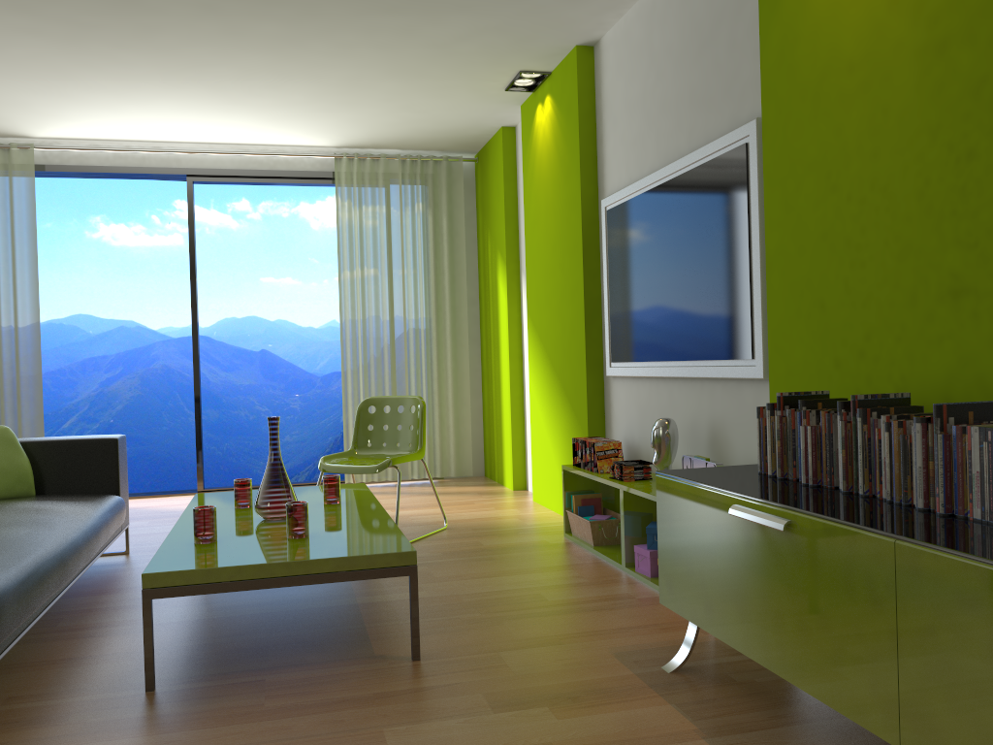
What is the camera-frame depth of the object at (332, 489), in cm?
371.1
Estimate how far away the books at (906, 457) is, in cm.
201.7
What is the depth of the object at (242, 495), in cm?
367.4
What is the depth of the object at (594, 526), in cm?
435.9
